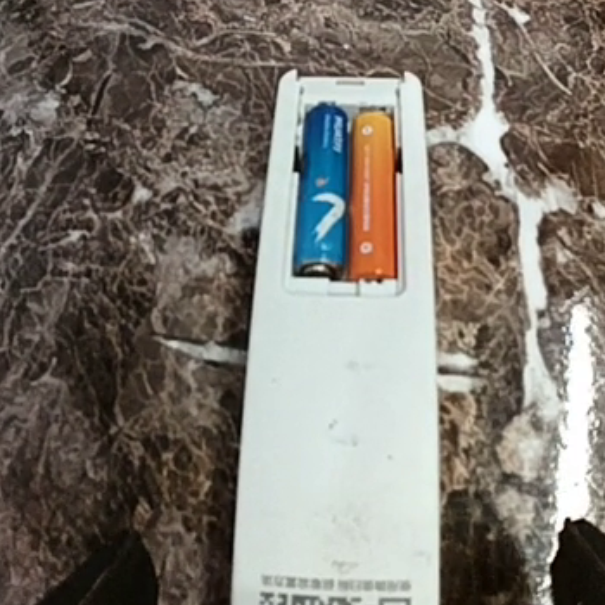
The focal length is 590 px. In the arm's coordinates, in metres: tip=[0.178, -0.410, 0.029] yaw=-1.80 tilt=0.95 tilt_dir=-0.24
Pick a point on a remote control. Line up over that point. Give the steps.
Remote control: at (331, 434)
Where the gripper would land: (356, 560)
Error right in the picture: about -0.004 m
Error up in the picture: about 0.022 m
Picture right, in the arm's axes = (cos(yaw), sin(yaw)) = (cos(-1.80), sin(-1.80)) = (-0.227, -0.974)
Picture up, in the arm's axes = (-sin(yaw), cos(yaw)) = (0.974, -0.227)
Move = error right * picture right + error up * picture up = -0.004 * (-0.227, -0.974) + 0.022 * (0.974, -0.227) = (0.022, -0.001) m
Target = tip + move = (0.178, -0.410) + (0.022, -0.001) = (0.200, -0.411) m
Length of the move = sqrt(0.022^2 + (-0.001)^2) = 0.022 m
Lined up to begin with (within 0.02 m)? 0.022 >= 0.02, so no
